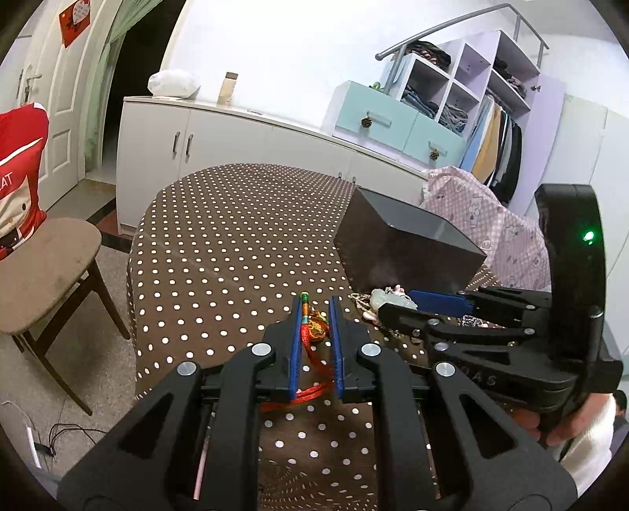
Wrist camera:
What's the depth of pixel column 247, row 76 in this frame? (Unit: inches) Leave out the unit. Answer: 44.6
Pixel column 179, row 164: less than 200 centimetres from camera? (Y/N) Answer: Y
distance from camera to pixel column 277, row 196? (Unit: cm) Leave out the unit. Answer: 33.1
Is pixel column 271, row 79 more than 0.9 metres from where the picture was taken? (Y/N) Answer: Y
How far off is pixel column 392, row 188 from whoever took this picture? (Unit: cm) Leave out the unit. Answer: 109.2
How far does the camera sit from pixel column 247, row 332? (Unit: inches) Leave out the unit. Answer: 5.2
